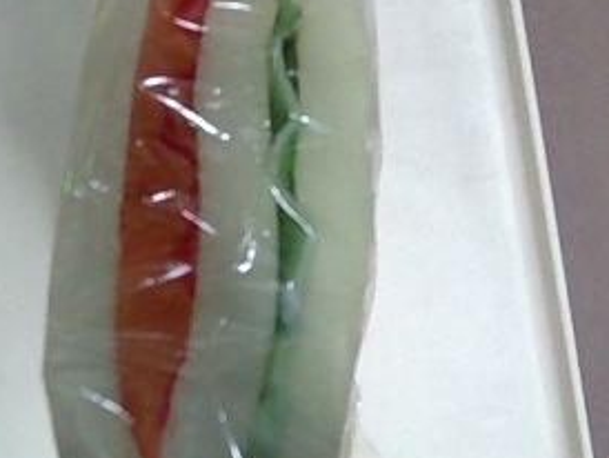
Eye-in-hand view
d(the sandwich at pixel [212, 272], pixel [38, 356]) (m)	0.191
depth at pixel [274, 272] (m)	0.122
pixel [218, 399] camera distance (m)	0.116
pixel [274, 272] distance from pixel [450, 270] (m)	0.180
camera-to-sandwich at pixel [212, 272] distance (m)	0.120
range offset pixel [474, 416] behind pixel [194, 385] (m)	0.186
